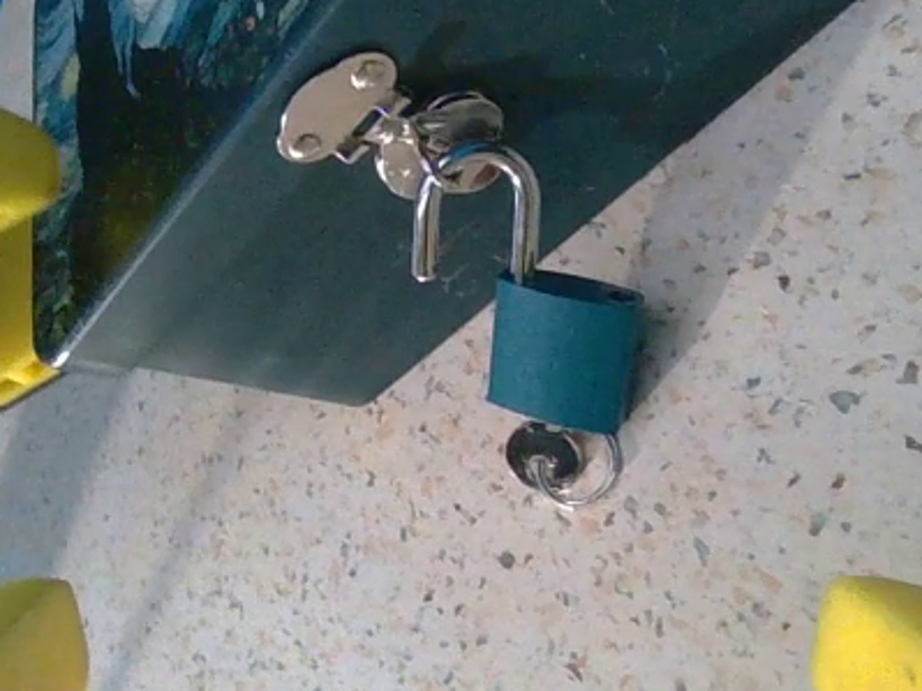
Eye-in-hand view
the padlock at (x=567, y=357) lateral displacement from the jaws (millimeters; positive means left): -20
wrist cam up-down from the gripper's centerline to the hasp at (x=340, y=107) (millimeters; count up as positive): 38
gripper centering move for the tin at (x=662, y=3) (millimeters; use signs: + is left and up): [-32, 51]
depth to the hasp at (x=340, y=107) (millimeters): 130
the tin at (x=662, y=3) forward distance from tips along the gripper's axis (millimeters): 70
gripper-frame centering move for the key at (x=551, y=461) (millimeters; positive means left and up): [-20, -28]
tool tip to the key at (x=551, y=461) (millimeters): 73
